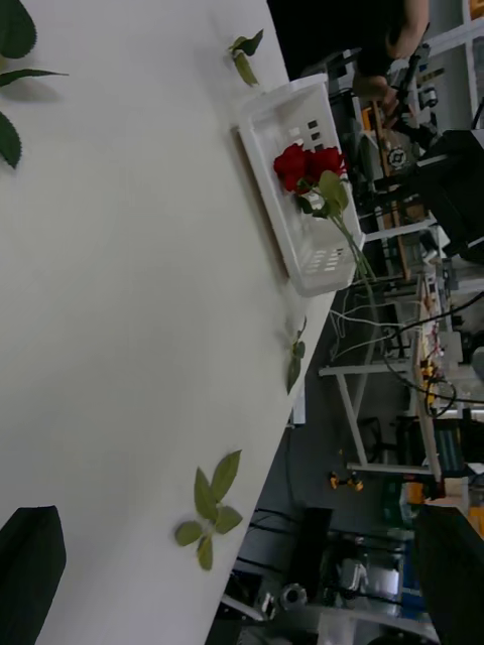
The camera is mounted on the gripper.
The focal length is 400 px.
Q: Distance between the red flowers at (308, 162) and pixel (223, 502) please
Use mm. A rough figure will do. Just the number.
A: 627
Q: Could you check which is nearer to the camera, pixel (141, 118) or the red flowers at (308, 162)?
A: pixel (141, 118)
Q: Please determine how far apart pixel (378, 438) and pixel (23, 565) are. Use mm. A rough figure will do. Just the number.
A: 4275
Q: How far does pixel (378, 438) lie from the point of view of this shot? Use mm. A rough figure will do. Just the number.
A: 3948
